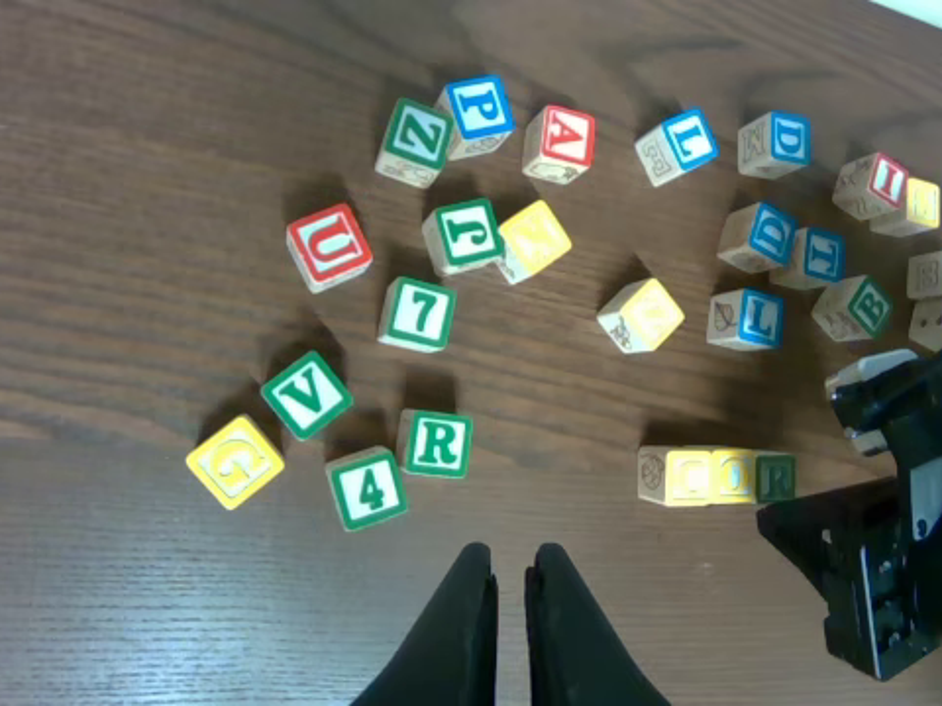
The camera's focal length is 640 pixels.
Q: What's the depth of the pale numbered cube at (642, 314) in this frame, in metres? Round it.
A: 0.35
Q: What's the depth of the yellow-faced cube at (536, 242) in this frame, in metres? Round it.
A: 0.33
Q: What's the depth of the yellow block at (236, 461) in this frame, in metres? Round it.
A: 0.28
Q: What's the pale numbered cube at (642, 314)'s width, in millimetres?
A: 39
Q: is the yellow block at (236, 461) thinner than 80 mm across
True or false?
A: True
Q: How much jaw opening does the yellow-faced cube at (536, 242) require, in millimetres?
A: 35
